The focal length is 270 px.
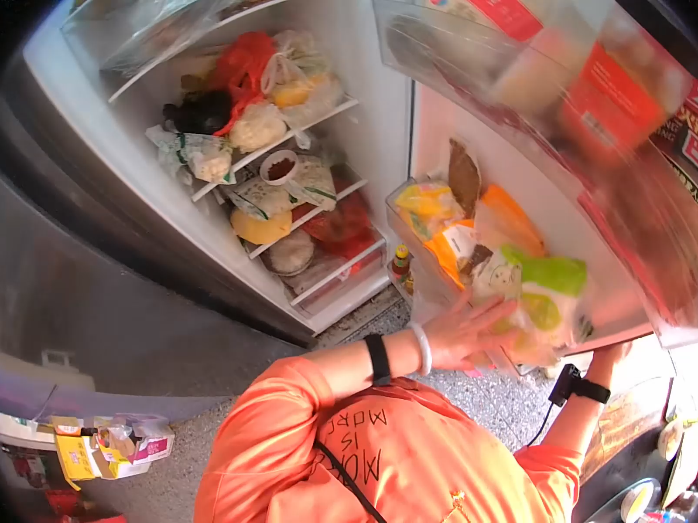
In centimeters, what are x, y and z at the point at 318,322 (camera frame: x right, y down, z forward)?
(-14.1, 27.6, 119.2)

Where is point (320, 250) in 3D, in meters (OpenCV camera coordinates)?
(-0.107, -0.040, 1.000)

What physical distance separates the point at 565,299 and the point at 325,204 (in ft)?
2.18

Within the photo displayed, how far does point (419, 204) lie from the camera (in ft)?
1.49

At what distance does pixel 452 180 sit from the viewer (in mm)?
455

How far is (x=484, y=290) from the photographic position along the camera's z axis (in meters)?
0.36

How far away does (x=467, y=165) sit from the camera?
0.40 metres

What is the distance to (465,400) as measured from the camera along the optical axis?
106.2 centimetres

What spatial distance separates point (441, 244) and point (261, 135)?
16.79 inches

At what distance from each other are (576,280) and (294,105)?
60.8 cm

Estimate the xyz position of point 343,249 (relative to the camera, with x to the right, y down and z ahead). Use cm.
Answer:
(-2.2, -4.6, 103.4)

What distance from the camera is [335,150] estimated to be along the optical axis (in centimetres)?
85.3

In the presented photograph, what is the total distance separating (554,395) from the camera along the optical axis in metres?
0.29

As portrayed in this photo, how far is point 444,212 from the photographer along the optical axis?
0.44 meters

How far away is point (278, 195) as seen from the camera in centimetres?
74.4
